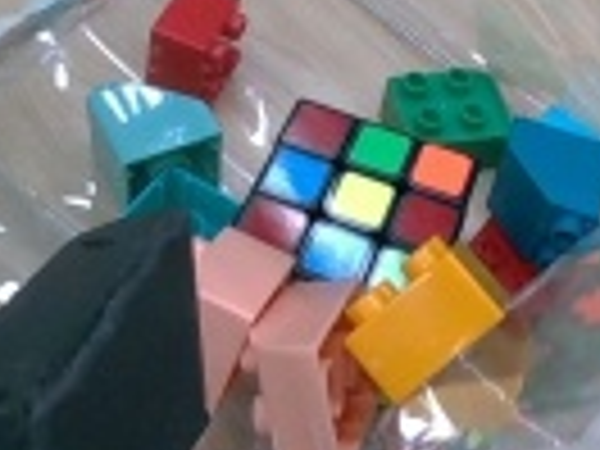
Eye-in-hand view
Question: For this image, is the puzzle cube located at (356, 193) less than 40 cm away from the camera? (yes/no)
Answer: Yes

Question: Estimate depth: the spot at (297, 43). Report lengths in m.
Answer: Around 0.375 m

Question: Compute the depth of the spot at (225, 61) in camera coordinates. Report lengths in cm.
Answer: Around 34.0 cm

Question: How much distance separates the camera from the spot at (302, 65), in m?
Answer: Around 0.369 m

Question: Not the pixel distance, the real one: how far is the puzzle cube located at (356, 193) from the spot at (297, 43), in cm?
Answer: Around 12.4 cm

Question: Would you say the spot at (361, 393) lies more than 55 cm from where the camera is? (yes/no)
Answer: No

